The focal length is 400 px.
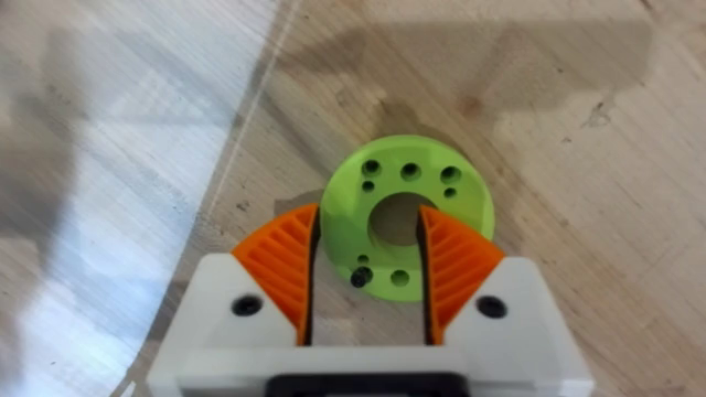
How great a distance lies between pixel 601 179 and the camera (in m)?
0.21

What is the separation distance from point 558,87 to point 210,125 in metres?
0.18

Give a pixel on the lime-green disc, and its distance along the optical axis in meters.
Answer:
(407,215), 0.222 meters

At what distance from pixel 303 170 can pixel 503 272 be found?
0.12 metres

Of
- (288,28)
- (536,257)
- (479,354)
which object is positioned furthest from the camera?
(536,257)

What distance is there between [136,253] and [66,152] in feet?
0.23

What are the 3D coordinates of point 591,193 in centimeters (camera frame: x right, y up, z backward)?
(12.4, 0.0, -21.4)

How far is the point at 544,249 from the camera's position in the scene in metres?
0.23

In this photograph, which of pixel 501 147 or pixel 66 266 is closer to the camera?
pixel 501 147

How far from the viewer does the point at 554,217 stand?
0.719 feet

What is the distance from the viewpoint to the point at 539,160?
210 millimetres

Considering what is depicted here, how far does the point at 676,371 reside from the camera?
0.796 feet

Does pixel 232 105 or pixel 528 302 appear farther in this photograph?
pixel 232 105

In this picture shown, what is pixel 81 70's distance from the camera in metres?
0.21

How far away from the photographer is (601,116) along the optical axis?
201 millimetres

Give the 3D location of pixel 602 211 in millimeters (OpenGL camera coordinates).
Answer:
(131, -10, -216)

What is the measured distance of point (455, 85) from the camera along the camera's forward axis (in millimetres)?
202

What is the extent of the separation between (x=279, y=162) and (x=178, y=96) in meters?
0.06
